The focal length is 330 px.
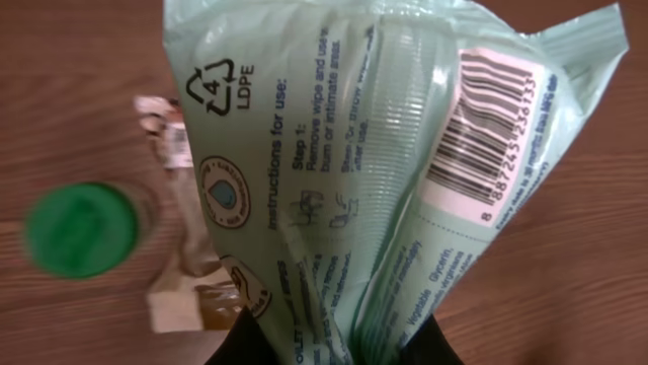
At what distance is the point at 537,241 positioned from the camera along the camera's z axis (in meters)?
0.415

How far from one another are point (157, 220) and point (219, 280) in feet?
0.269

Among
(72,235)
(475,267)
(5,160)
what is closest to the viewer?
(72,235)

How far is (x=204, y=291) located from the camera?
1.003 ft

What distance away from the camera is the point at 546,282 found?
41.9 cm

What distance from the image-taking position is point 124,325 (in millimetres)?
306

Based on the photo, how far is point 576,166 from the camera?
429mm

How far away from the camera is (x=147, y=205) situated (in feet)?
1.014

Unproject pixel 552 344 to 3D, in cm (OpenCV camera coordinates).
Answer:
(29.5, 20.8, 42.3)

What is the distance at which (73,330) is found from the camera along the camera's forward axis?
29.6 centimetres

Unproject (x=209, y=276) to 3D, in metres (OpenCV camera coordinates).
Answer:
(-0.108, 0.086, 0.304)

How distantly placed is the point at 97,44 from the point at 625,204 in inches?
25.93

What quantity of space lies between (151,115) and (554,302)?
51.8 centimetres

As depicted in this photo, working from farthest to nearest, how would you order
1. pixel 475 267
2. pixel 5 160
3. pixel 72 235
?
1. pixel 475 267
2. pixel 5 160
3. pixel 72 235

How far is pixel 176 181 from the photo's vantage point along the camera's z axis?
315 millimetres

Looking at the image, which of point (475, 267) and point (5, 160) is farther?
point (475, 267)

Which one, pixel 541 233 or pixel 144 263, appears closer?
pixel 144 263

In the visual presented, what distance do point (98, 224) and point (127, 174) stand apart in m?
0.093

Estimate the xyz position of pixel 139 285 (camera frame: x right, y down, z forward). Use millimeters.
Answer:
(-177, 96, 309)

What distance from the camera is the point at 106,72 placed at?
0.983 ft

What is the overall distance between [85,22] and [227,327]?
31.5 centimetres

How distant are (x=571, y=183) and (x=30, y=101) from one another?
60.3 centimetres
